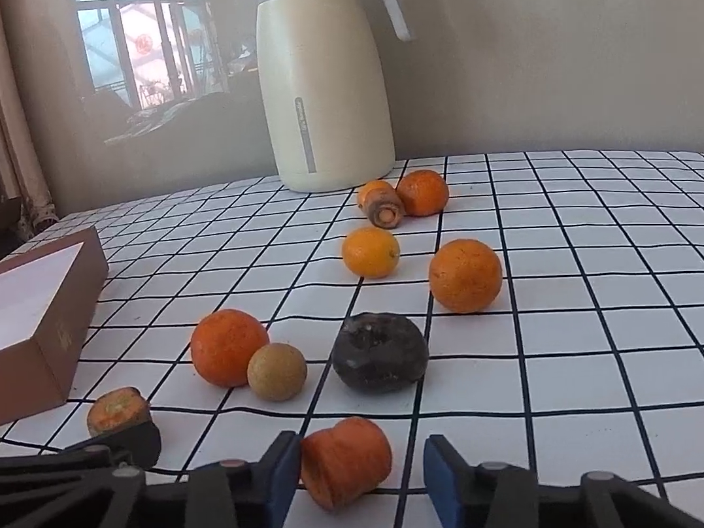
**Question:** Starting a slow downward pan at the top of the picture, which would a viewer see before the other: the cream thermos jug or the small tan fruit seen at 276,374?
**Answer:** the cream thermos jug

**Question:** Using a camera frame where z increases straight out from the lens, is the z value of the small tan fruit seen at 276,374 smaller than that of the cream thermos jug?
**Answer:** yes

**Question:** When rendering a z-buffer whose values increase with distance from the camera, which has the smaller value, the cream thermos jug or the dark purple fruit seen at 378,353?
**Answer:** the dark purple fruit

